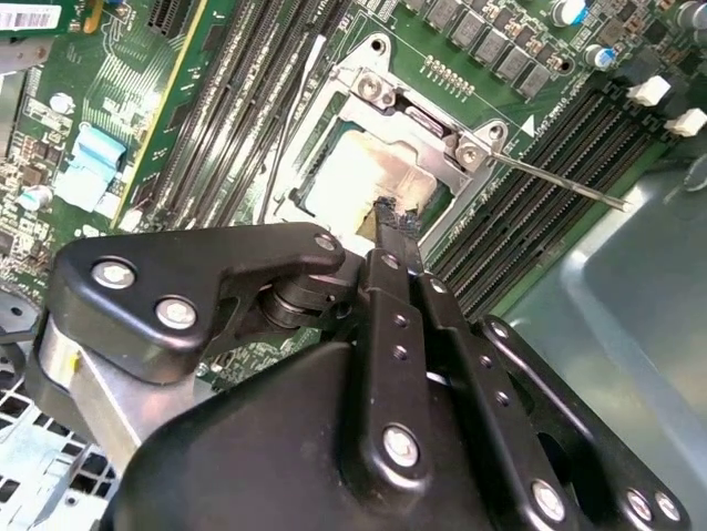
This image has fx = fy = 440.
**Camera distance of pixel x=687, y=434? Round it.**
12 centimeters.

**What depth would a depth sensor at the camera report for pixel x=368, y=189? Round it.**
18 centimeters.

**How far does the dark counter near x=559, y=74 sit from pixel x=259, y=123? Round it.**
Not visible.

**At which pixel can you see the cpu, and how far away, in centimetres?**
x=355, y=173, 17 centimeters

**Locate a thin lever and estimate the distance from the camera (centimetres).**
x=559, y=182, 18 centimeters

